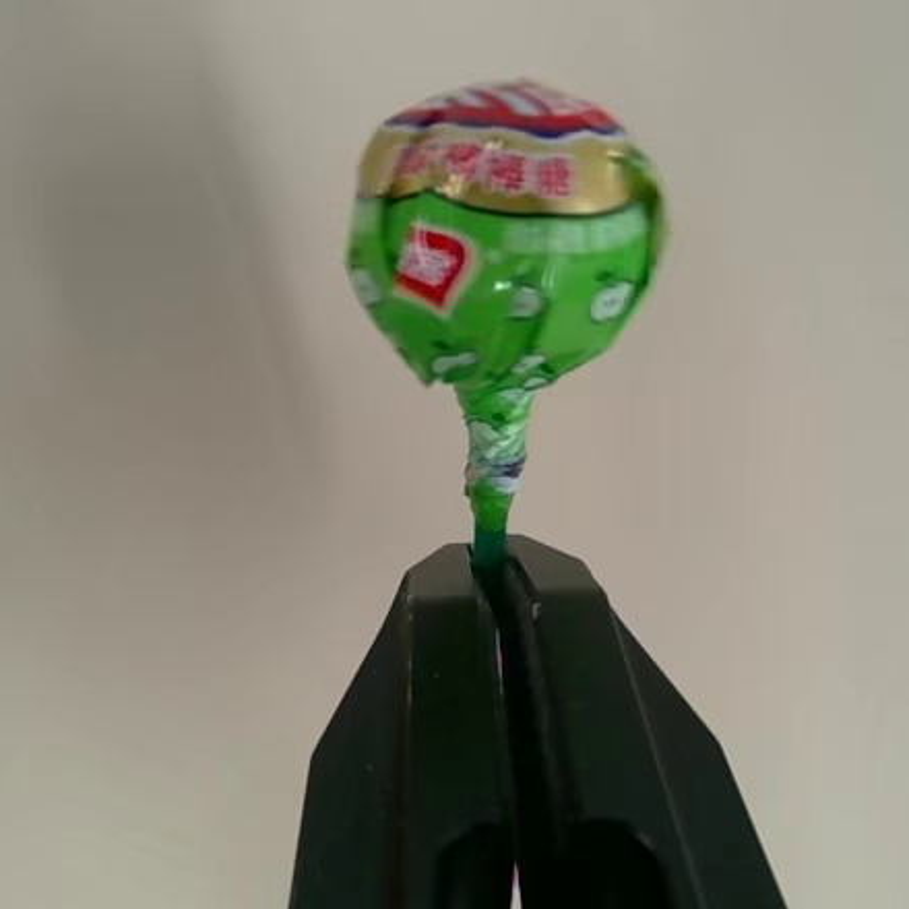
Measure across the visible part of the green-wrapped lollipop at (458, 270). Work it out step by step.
Physical size ~ 2.9 cm
Opposite edges: (354, 208), (599, 354)
Size in the image = sqrt((599 - 354)**2 + (354 - 208)**2) = 285 px
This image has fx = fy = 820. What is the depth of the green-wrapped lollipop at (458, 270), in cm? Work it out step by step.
Distance = focal length * physical size / size in the image = 820 * 2.9 / 285 = 8.3 cm
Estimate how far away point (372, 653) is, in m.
0.072
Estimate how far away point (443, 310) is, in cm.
8.0
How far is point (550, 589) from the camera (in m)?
0.078
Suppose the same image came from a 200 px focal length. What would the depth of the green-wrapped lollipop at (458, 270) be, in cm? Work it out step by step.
Distance = focal length * physical size / size in the image = 200 * 2.9 / 285 = 2.0 cm
